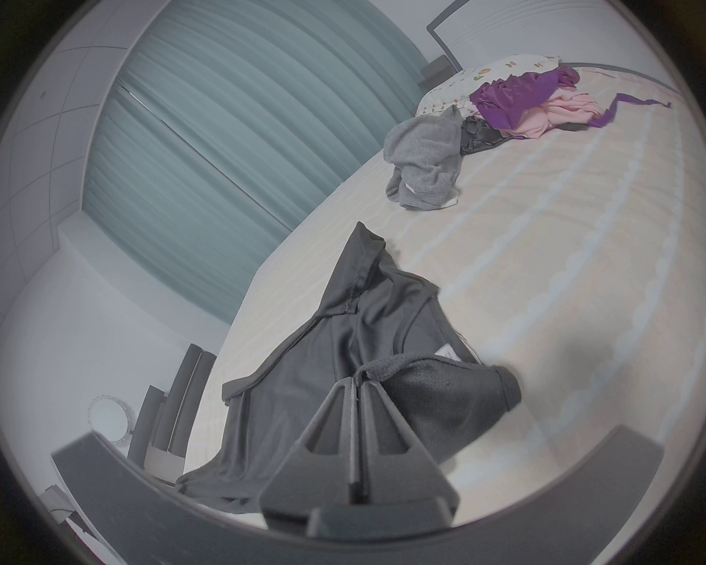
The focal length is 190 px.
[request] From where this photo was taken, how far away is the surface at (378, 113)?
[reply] approximately 105.6 centimeters
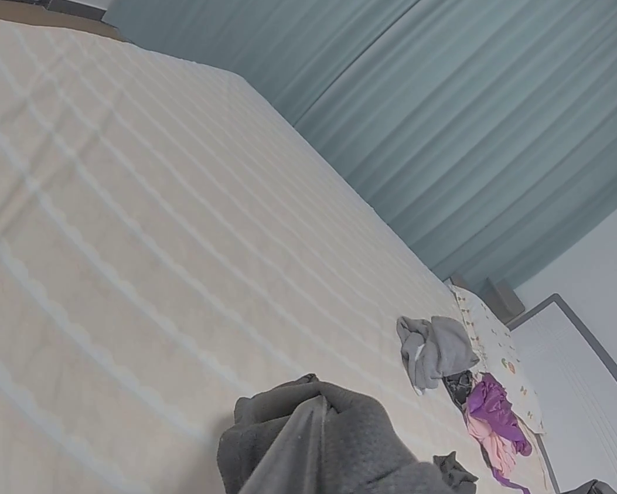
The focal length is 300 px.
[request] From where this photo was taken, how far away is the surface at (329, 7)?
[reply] approximately 135.5 centimeters
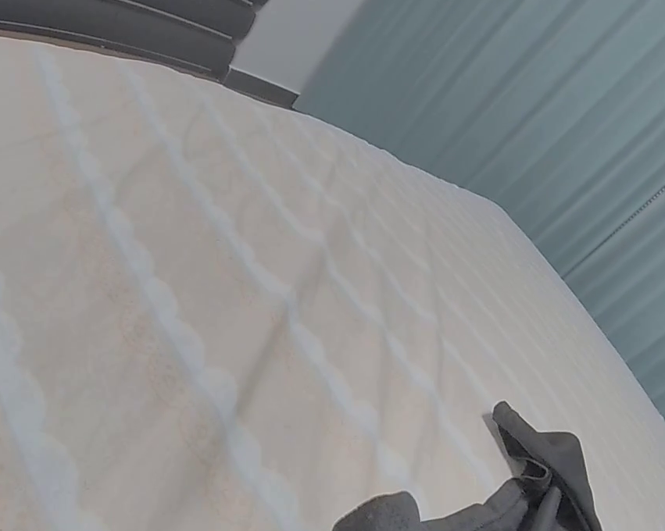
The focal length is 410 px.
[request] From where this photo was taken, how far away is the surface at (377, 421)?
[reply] approximately 21.6 centimeters
